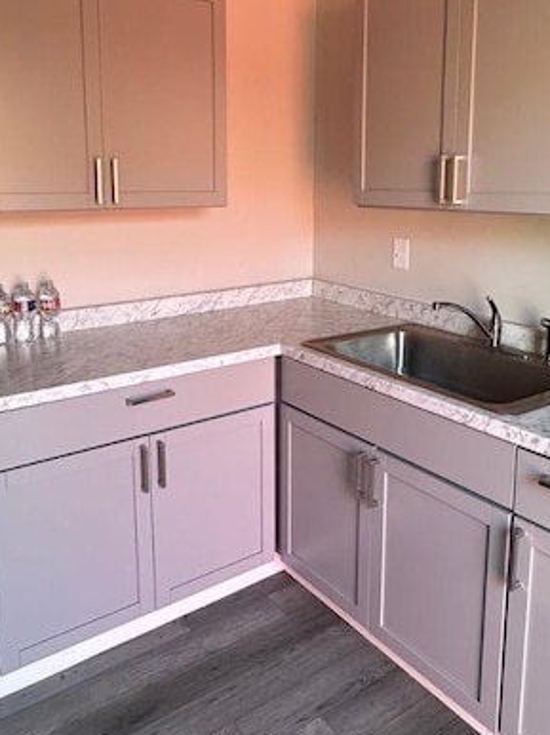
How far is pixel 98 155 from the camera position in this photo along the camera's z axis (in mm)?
2056

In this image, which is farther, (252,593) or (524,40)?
(252,593)

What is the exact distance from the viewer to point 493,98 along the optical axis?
1.76 m

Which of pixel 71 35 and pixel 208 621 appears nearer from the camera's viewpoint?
pixel 71 35

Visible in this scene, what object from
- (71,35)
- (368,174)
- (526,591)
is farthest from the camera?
(368,174)

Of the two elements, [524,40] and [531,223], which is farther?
[531,223]

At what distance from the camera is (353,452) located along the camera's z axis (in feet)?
6.85

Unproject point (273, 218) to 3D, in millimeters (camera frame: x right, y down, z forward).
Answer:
(-4, -707, 2882)

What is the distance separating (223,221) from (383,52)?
3.27ft

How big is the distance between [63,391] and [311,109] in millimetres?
1781

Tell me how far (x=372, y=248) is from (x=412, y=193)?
65 centimetres

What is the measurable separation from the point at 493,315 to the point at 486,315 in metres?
0.13

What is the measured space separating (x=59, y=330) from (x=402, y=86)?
1496 mm

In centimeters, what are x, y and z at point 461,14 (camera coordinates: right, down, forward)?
(56, -106, 177)

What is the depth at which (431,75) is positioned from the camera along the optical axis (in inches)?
75.7

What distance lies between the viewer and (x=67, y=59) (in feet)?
6.32

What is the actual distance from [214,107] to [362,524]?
60.1 inches

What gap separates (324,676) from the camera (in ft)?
6.99

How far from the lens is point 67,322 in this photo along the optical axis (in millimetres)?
2418

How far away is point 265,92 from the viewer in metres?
2.70

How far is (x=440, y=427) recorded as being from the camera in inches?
69.2

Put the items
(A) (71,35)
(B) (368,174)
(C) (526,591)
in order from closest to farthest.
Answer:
(C) (526,591), (A) (71,35), (B) (368,174)

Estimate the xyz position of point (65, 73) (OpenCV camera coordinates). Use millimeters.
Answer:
(-656, -936, 1932)
